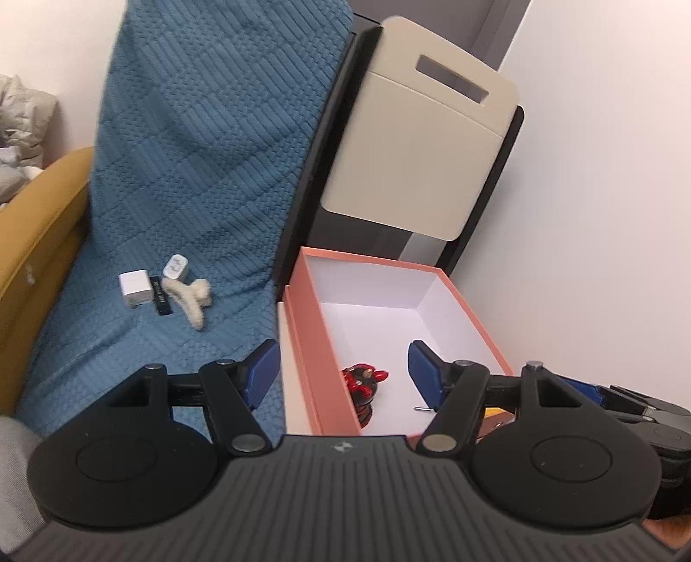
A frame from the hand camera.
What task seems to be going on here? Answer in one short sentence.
Small items seem to be being sorted or moved between the blanket and the box.

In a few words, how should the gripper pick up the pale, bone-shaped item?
Grip it gently around its narrow middle.

Identify whichever of point <471, 511> and the white charger cube at <136, 288> lies farther from the camera.
Of point <471, 511> and the white charger cube at <136, 288>, the camera is farther from the white charger cube at <136, 288>.

How far does the open pink box at <317, 341> lie from the point of view of this shot?
The open pink box at <317, 341> sits 16.6in from the camera.

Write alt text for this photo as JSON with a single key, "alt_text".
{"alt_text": "A two-fingered gripper in front of small objects on a blue quilted cover and an open pink-rimmed box with a white inside."}

How much distance separates the camera from the blue blanket at <194, 172>?
The range from the camera to the blue blanket at <194, 172> is 17.7in.

Say the depth of the white plug at <175, 267>.
In this image, the depth of the white plug at <175, 267> is roughly 19.0in.

